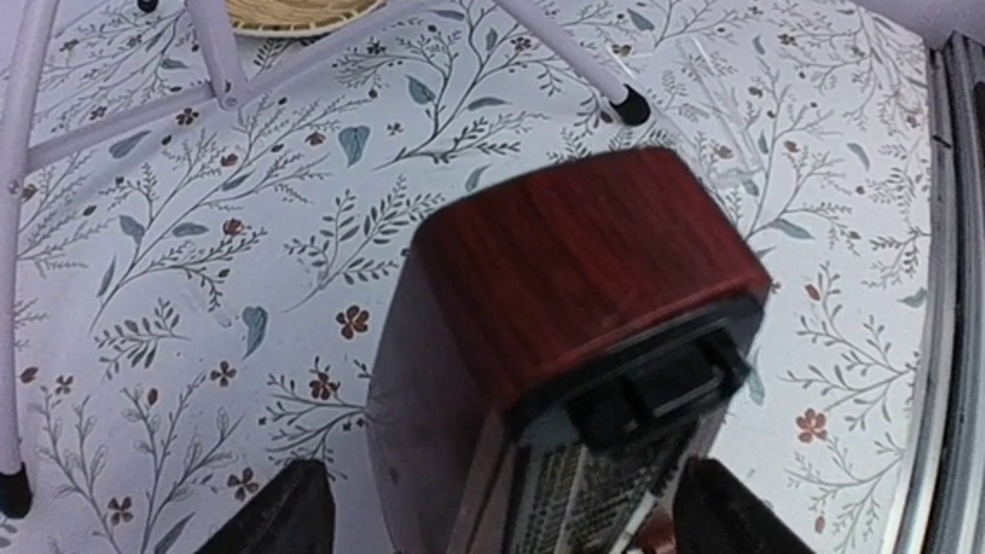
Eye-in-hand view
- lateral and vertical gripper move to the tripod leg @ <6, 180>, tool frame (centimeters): 18.3 to the left / 2.0 up
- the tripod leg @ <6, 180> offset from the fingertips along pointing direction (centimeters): 8.7
